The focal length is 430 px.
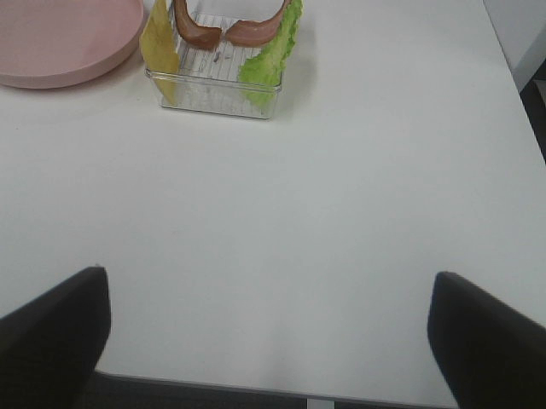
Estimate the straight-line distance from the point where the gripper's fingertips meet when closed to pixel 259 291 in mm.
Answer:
224

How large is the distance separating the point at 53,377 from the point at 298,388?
0.241 metres

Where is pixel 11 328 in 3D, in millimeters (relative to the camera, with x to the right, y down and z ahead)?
(-50, 27, 82)

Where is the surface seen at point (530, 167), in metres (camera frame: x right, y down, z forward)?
(0.262, -0.022, 0.439)

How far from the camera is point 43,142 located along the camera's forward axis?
40.5 centimetres

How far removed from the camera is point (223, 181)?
397 mm

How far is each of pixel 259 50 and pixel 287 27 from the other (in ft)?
0.243

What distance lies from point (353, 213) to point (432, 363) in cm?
13.5

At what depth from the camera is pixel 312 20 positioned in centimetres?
55.3

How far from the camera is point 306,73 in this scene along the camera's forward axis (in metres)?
0.494

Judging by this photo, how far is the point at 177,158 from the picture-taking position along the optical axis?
0.408m

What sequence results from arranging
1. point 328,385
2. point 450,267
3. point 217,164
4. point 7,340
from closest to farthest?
point 7,340, point 328,385, point 450,267, point 217,164

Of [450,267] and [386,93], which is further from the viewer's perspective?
[386,93]

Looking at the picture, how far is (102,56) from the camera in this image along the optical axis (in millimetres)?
476

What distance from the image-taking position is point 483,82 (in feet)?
1.675

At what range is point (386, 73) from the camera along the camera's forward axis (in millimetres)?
505

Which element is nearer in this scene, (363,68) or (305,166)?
(305,166)

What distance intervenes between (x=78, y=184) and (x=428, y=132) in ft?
1.152

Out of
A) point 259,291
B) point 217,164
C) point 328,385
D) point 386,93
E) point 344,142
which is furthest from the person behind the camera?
point 386,93

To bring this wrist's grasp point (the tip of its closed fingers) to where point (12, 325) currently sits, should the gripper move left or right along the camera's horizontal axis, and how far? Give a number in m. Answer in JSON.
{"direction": "left", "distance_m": 0.050}

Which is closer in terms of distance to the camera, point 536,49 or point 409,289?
point 409,289

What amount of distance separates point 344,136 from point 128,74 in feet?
0.799

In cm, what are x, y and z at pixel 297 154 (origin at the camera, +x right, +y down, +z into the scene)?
(2.4, -3.4, 42.3)

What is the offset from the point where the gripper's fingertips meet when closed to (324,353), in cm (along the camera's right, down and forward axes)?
(3.8, 9.0, 19.5)

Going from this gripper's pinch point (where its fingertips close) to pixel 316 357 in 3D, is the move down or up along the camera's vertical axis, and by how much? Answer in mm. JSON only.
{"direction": "down", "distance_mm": 92}

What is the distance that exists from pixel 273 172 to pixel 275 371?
0.584ft

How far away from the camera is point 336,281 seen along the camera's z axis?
0.349 m
